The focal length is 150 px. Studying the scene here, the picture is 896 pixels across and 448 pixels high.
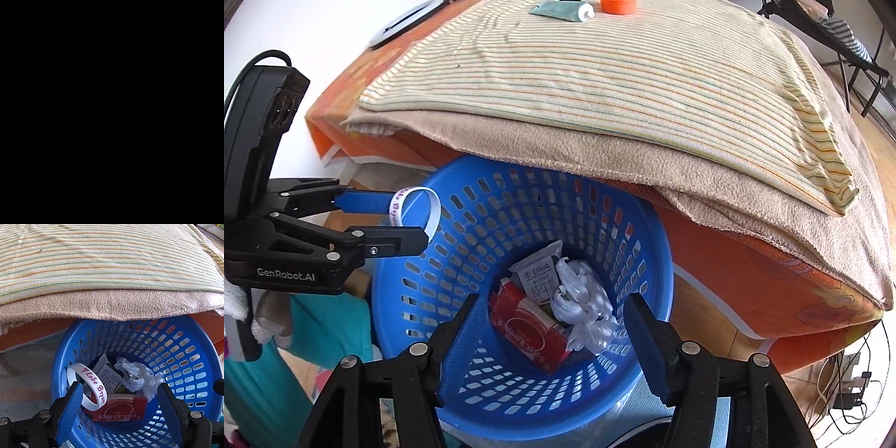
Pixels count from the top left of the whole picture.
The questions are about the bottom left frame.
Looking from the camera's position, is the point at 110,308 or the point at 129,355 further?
the point at 129,355

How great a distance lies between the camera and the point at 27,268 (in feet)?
0.400

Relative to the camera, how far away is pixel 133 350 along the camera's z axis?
357mm

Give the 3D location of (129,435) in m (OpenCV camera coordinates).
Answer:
(0.037, 0.218, 0.275)

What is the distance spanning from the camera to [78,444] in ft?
0.384

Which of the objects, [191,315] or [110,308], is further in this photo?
[191,315]

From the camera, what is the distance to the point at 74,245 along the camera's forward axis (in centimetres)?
14.8

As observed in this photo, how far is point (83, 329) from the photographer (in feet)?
0.624

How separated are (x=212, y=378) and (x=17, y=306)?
0.280 metres

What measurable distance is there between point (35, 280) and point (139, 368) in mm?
294

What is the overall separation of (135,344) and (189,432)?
280mm

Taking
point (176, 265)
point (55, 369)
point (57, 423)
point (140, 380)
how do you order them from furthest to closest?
point (140, 380) → point (176, 265) → point (55, 369) → point (57, 423)

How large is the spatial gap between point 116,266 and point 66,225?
112 mm

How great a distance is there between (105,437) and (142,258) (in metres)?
0.294

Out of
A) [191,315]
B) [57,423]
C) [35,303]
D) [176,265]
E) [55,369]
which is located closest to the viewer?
[57,423]

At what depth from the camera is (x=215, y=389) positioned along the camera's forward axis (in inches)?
4.54

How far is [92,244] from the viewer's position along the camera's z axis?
0.513ft

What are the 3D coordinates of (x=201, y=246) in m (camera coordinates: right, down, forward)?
(0.196, -0.206, 0.247)

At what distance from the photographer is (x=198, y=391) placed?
0.223m

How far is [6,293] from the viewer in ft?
0.333

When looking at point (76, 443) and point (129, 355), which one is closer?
point (76, 443)

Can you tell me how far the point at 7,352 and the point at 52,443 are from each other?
0.419 metres

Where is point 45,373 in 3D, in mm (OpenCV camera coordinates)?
(-181, 100, 368)
